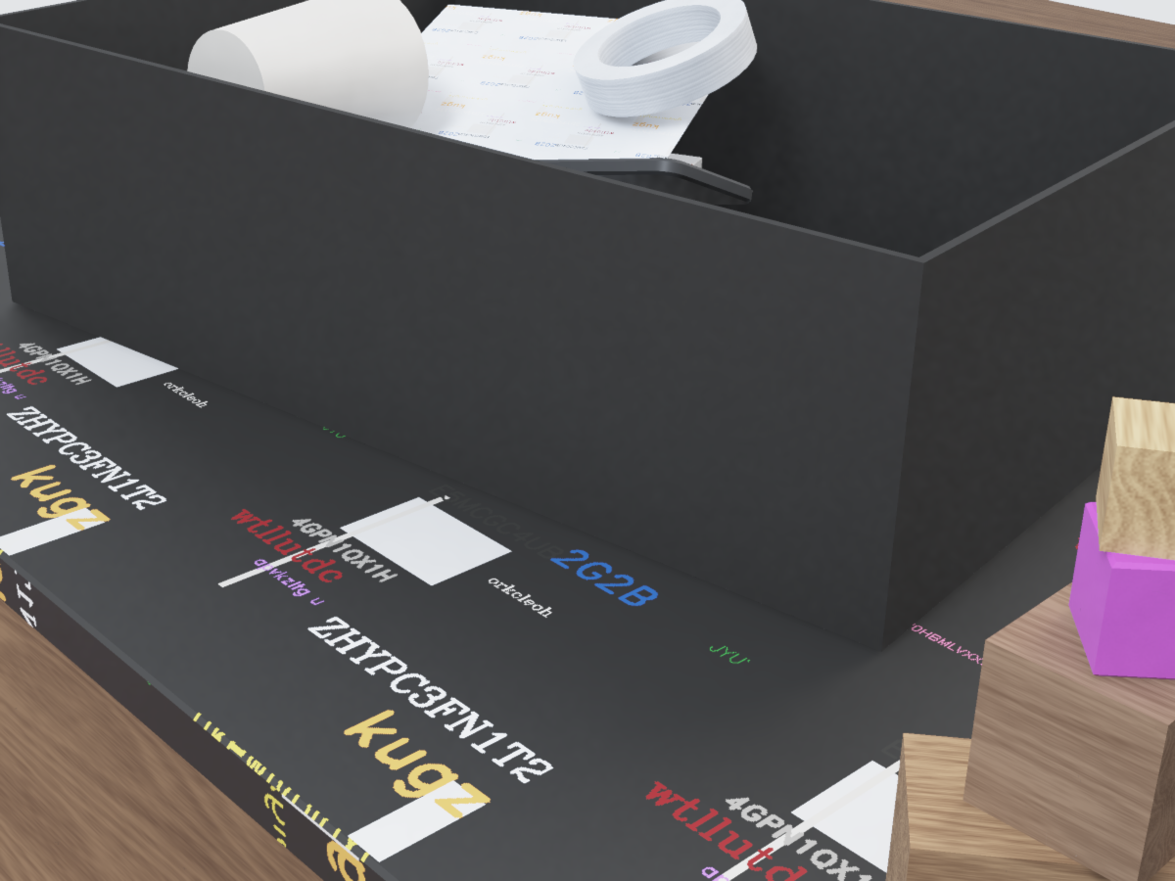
The distance between the lens and the cup @ (x=326, y=57) is 92 centimeters.
Looking through the camera, the spot at pixel (x=1057, y=16) is about 568 centimeters away.
In camera coordinates, the spot at pixel (x=859, y=234) has a depth of 111 centimeters.
